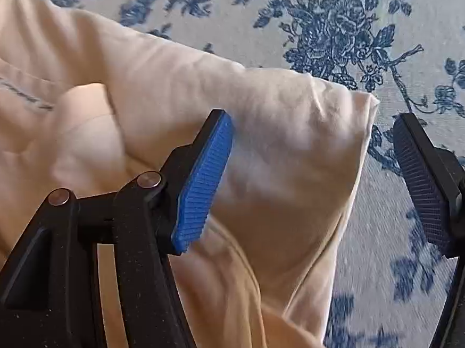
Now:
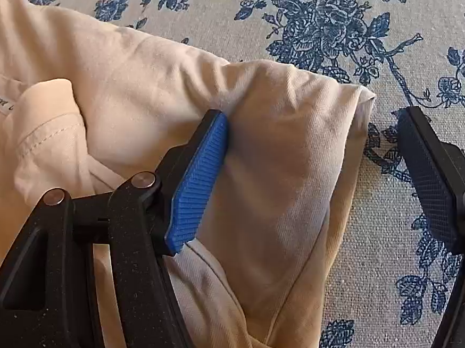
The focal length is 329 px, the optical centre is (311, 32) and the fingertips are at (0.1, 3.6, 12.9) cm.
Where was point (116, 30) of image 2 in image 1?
[139, 36]
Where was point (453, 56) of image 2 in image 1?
[450, 66]
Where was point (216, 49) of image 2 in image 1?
[237, 55]
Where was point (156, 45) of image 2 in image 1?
[177, 51]
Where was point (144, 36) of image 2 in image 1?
[166, 43]
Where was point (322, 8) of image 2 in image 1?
[334, 19]
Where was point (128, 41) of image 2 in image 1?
[151, 46]
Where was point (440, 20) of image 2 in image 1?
[440, 32]
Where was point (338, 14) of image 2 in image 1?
[347, 25]
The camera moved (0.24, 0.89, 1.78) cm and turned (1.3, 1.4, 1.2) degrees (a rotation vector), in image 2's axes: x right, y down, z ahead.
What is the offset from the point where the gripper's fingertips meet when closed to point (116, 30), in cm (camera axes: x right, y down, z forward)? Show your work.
Same point in image 1: (139, 36)
Lens distortion: too large to triangulate
Depth by eye ≈ 14.0 cm
Right of the camera ≈ -9.5 cm
Down from the camera ≈ -0.1 cm
Offset = (right, down, depth) − fingertips = (-9.5, -0.1, 14.0) − (0.1, 3.6, 12.9) = (-9.6, -3.7, 1.1) cm
Between the fingers? no
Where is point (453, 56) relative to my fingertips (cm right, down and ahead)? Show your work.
Same point in image 1: (450, 66)
Lens distortion: too large to triangulate
Depth by eye ≈ 14.5 cm
Right of the camera ≈ 6.7 cm
Down from the camera ≈ 1.2 cm
Offset = (right, down, depth) − fingertips = (6.7, 1.2, 14.5) − (0.1, 3.6, 12.9) = (6.6, -2.4, 1.6) cm
Between the fingers? no
